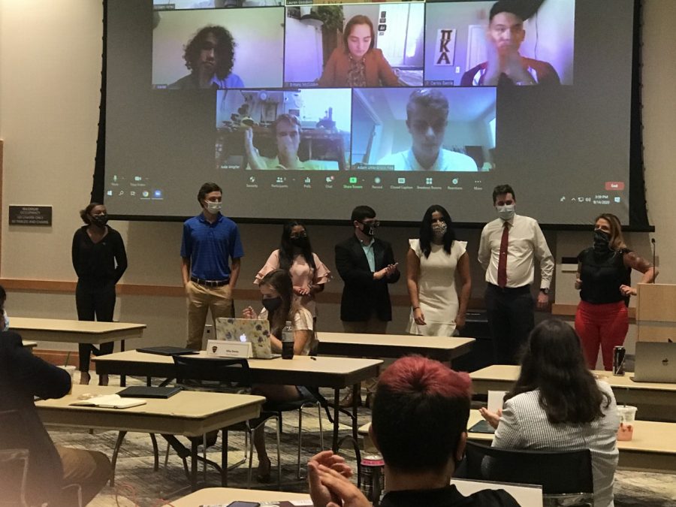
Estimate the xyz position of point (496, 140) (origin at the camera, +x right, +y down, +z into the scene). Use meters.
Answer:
(1.35, -0.96, 7.69)

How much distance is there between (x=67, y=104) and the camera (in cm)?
922

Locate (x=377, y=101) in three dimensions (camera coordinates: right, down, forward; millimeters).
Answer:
(348, -1345, 7977)

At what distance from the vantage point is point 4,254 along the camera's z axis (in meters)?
9.48

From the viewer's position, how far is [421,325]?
7.01 m

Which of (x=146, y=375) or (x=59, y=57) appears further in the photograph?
(x=59, y=57)

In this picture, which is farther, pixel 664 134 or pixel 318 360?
pixel 664 134

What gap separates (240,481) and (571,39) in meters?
4.64

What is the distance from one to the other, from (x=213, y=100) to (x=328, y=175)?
1323 mm

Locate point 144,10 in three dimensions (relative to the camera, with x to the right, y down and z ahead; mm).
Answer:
(-1828, -2300, 8547)

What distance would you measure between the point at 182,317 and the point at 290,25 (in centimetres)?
299

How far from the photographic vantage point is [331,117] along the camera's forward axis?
8086 millimetres

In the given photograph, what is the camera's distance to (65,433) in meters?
6.21

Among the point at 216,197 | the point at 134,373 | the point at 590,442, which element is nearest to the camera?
the point at 590,442

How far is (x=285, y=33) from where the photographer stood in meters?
8.24

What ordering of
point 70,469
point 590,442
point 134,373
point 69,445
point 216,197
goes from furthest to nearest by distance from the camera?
point 216,197
point 69,445
point 134,373
point 70,469
point 590,442

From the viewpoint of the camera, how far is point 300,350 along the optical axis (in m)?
5.08

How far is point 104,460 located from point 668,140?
5.70m

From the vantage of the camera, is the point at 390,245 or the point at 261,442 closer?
the point at 261,442

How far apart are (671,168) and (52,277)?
6.09 m

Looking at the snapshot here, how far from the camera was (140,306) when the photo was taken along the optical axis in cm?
905

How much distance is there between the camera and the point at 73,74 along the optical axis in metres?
9.20

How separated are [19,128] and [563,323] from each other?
304 inches
